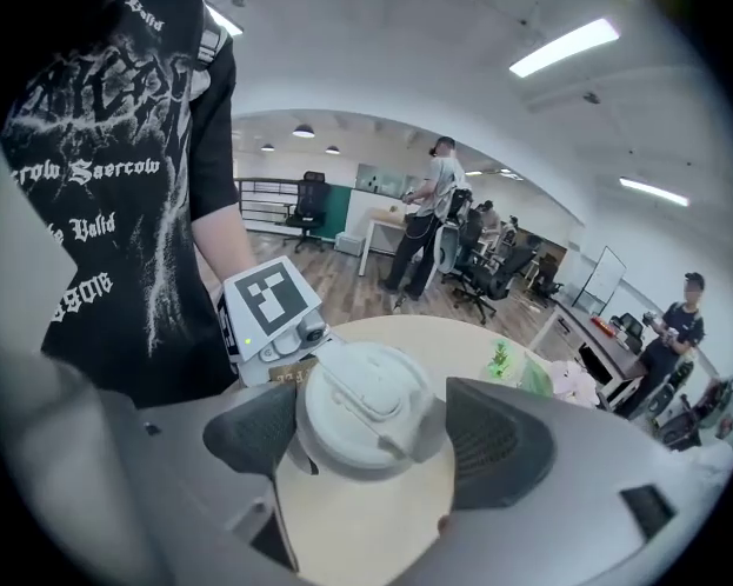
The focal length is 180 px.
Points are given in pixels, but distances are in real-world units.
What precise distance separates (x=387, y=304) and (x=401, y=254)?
55.6 centimetres

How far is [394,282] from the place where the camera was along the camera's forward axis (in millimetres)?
2067

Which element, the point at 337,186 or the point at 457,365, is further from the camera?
the point at 337,186

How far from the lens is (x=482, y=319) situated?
197.0 centimetres

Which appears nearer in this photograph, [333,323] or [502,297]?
[333,323]

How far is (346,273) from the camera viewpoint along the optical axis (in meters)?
2.329

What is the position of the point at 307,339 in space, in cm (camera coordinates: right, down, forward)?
(-5.9, 4.7, 17.1)

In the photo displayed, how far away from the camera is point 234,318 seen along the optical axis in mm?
122

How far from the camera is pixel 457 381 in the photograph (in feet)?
0.261

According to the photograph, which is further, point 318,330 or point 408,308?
point 408,308

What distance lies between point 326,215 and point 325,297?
1773 mm

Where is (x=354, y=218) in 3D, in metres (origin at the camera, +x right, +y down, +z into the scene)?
(-0.202, -1.272, 2.886)

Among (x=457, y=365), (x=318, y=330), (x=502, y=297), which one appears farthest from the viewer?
(x=502, y=297)

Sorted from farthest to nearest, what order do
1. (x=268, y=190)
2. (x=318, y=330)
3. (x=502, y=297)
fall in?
1. (x=268, y=190)
2. (x=502, y=297)
3. (x=318, y=330)

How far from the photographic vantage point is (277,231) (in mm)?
3231

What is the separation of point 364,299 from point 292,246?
167.6 cm

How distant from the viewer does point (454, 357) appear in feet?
1.309

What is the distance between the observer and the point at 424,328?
1.538 feet

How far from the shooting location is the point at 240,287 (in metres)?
0.130

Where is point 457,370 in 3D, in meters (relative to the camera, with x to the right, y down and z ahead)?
(0.208, 0.178, 0.364)

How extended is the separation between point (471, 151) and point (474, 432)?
12.257 ft

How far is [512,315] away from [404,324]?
2.876 m

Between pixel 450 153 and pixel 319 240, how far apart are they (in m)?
2.462
